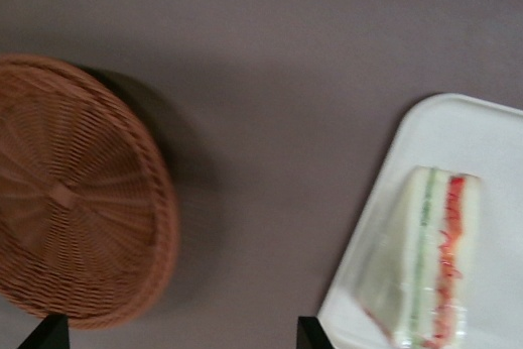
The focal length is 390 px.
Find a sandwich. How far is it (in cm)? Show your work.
Pixel: (431, 257)
Endpoints: (368, 259), (469, 271)
Span in the image = sqrt((469 - 368)**2 + (271 - 259)**2) = 102 px
Physical span ~ 8.5 cm
Depth = focal length * physical span / span in the image = 390 * 8.5 / 102 = 32.5 cm
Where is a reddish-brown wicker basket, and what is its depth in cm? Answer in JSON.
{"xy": [52, 192], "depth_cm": 43.5}
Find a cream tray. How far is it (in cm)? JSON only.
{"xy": [492, 135], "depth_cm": 30.4}
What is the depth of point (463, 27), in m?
0.29
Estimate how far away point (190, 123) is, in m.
0.38
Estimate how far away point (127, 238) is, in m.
0.42
